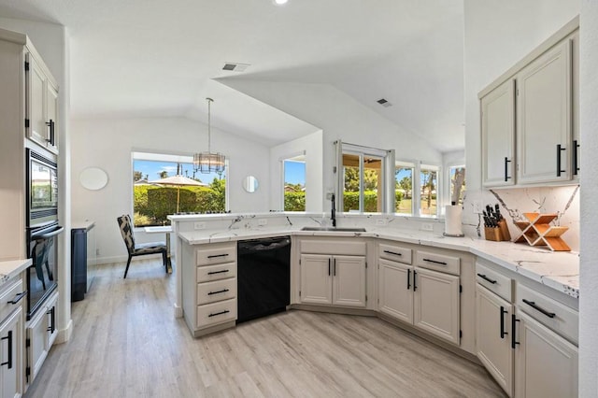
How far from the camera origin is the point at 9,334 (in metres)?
1.42

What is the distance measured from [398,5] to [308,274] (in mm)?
2808

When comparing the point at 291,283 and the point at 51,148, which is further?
the point at 291,283

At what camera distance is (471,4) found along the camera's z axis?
258 centimetres

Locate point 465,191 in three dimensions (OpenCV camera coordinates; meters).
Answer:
(1.64, -0.07, 2.69)

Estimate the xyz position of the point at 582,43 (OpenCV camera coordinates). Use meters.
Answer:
(0.85, -0.47, 0.82)

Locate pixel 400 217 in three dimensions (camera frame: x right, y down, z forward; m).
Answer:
(1.16, 0.21, 3.13)

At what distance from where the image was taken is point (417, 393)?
1759 mm

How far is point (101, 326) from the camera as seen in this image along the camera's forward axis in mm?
2684

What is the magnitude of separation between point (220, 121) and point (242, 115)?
939 millimetres

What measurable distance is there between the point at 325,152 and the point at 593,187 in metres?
4.17

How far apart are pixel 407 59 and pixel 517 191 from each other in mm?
2343

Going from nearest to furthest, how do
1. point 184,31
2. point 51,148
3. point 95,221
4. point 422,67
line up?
1. point 51,148
2. point 184,31
3. point 422,67
4. point 95,221

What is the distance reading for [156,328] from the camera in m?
2.65

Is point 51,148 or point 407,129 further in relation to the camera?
point 407,129

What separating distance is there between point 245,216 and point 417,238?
73.6 inches

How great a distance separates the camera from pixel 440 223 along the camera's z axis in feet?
8.98

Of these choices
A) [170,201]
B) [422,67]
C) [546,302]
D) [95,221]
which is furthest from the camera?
[170,201]

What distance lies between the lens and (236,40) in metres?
2.83

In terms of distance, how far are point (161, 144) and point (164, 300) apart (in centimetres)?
356

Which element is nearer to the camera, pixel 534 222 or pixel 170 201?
pixel 534 222

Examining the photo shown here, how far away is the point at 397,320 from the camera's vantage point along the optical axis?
2.63 meters

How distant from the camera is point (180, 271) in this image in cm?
286
